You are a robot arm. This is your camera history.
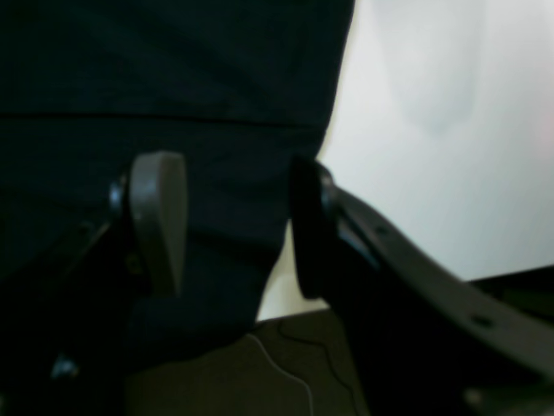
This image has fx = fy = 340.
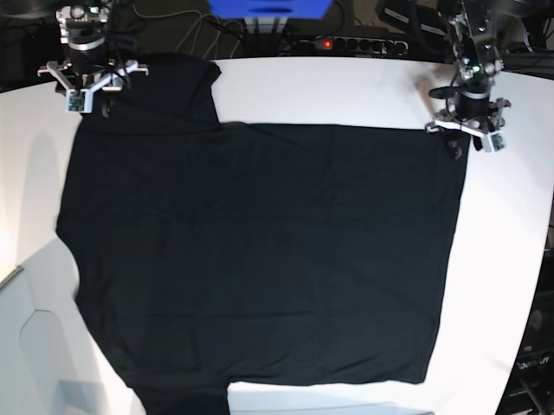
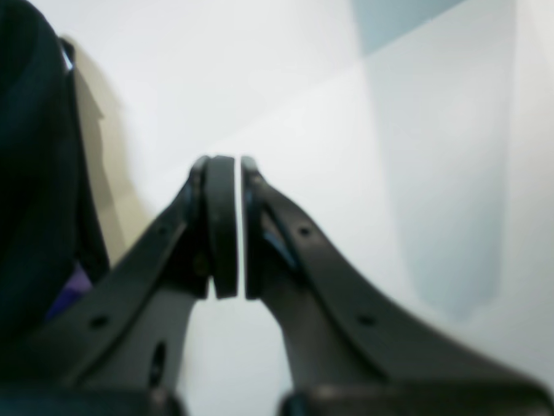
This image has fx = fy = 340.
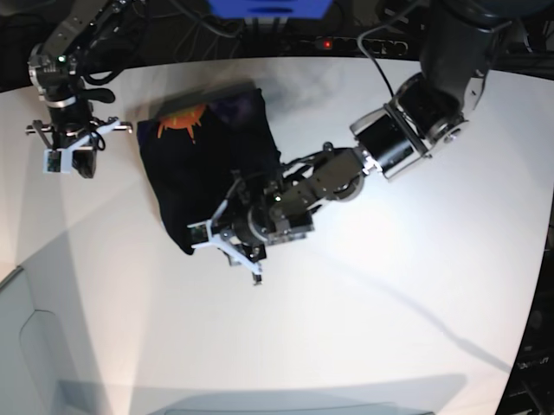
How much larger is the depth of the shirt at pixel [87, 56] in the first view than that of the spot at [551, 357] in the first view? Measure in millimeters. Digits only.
115
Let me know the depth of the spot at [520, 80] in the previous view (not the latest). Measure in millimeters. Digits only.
282
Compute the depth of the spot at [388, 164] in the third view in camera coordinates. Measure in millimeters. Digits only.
245
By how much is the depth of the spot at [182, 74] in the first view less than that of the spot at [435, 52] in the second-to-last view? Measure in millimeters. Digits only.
98
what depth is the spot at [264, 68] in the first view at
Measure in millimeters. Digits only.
193
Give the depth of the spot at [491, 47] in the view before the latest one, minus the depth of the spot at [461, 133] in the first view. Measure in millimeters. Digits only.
59
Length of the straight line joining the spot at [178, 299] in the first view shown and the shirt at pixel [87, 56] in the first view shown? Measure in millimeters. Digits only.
134
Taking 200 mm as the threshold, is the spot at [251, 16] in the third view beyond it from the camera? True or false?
True.
